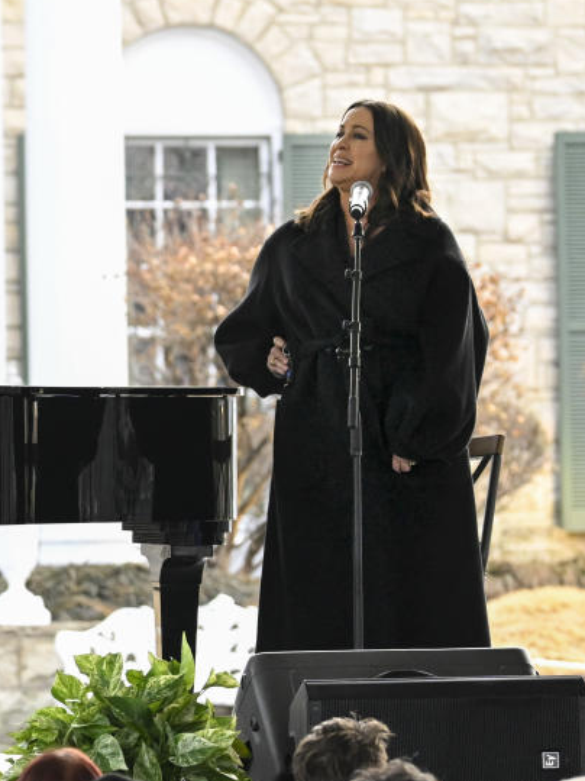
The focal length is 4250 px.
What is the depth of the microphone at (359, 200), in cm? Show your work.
Edge pixels: (362, 180), (358, 220)
Physical size across the line of sight ≈ 10.4 cm
Size in pixels = sqrt((362 - 358)^2 + (220 - 180)^2) = 40 px
Distance from the camera = focal length * physical size / size in pixels = 4250 * 10.4 / 40 = 1105.0 cm
